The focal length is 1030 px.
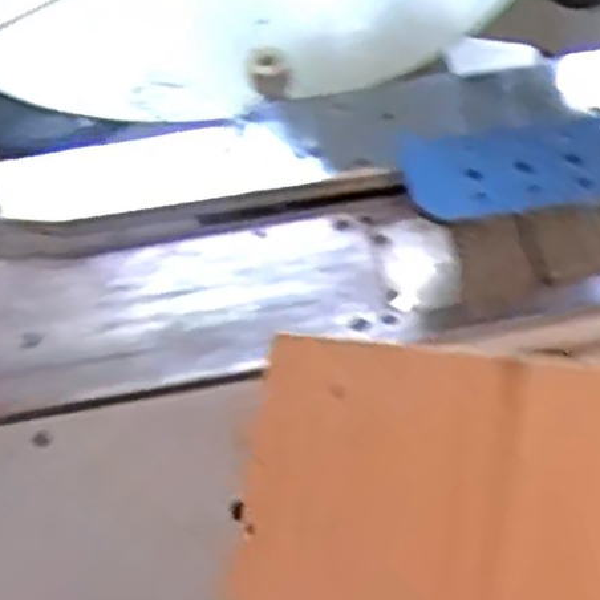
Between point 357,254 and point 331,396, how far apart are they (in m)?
0.275

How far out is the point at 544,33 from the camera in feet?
3.345

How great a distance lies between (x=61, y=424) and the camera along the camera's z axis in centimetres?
165.7

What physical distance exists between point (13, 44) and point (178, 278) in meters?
0.401

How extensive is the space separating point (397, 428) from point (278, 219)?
34.6 centimetres

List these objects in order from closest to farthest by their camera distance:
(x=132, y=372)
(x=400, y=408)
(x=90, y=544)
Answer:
(x=400, y=408) → (x=132, y=372) → (x=90, y=544)

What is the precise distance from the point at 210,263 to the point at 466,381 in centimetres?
37.1

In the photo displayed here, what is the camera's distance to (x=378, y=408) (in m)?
0.461

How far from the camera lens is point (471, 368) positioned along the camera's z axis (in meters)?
0.409

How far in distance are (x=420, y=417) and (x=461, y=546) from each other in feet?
0.177

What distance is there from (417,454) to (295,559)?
3.61 inches

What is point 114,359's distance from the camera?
0.712 m

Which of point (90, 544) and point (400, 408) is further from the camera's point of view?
point (90, 544)

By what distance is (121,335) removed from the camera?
0.724 metres

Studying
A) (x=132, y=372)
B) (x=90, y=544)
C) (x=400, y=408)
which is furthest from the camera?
(x=90, y=544)

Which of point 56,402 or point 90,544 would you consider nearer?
point 56,402

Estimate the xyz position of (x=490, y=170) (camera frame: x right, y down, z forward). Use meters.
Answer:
(0.129, -0.088, 0.686)

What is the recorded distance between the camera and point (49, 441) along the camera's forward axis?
65.01 inches

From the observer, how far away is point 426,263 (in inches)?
29.35

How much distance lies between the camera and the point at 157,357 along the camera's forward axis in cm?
71.5

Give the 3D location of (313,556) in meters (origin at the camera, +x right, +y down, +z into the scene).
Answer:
(0.008, 0.115, 0.486)

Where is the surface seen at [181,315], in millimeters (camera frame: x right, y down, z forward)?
(-79, 9, 729)
